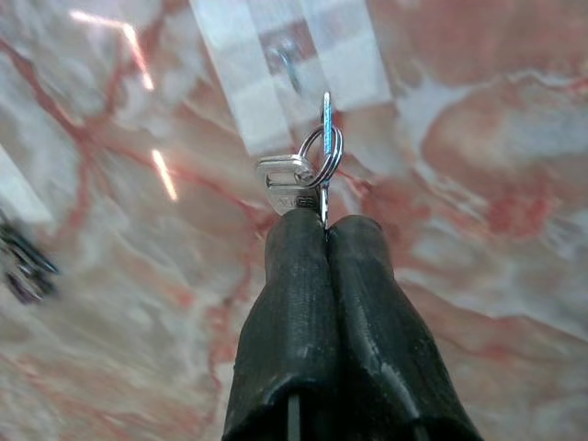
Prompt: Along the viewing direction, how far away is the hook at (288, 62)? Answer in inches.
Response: 9.1in.

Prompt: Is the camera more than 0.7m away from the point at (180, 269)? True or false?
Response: False.

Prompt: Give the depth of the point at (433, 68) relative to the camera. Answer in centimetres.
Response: 21.9cm.

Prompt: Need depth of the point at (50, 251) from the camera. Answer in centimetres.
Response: 34.5cm.

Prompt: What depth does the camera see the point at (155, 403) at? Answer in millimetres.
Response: 423mm.

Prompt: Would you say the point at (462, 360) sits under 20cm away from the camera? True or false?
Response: False.

